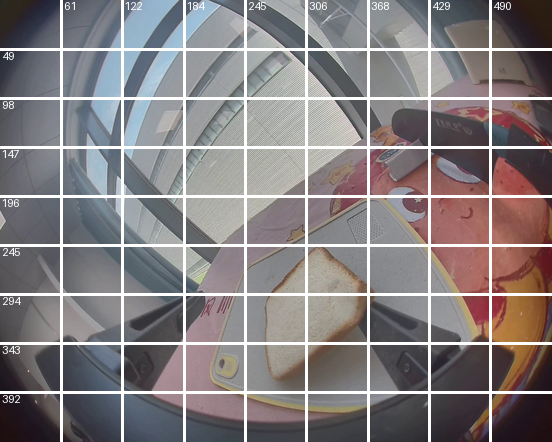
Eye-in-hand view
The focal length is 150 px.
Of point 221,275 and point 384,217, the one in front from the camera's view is point 384,217.
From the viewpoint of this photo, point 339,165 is 0.333m away.
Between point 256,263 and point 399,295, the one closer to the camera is point 399,295.
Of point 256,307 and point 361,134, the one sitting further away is point 361,134.
